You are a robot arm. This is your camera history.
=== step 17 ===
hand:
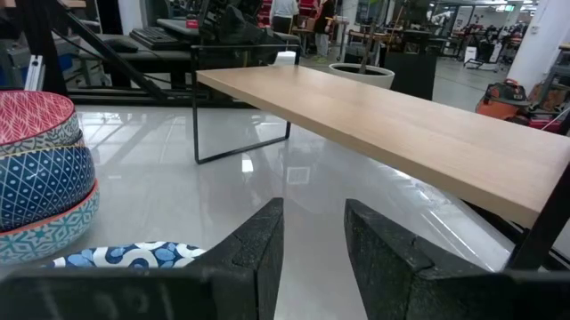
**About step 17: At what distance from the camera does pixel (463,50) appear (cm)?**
367.1cm.

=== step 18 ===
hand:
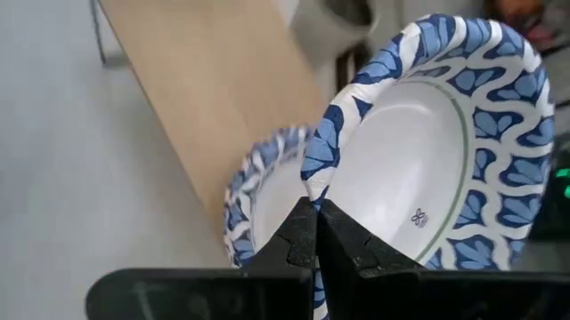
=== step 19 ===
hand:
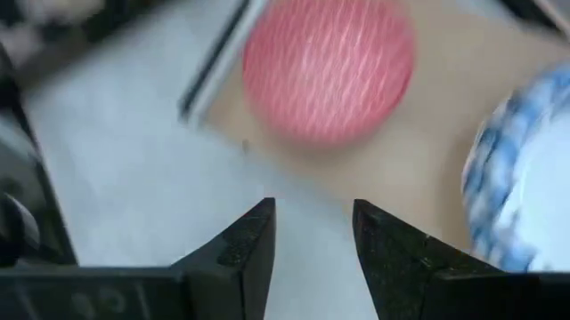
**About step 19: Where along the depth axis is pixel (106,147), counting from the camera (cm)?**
48.2cm.

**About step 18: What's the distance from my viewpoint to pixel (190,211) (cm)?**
41.2cm.

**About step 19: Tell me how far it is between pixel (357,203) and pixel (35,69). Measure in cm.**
67.3cm.

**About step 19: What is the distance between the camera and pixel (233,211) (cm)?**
41.8cm.

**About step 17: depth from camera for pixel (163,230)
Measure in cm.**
33.4cm.

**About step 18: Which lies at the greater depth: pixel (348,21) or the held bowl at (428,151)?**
Pixel (348,21).

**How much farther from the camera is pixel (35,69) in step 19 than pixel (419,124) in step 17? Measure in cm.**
25.8cm.

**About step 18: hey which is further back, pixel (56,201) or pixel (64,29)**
Pixel (64,29).

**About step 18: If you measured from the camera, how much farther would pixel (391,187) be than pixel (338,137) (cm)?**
7.7cm.

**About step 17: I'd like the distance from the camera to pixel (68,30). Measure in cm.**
61.5cm.

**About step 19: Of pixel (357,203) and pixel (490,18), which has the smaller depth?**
Pixel (357,203).

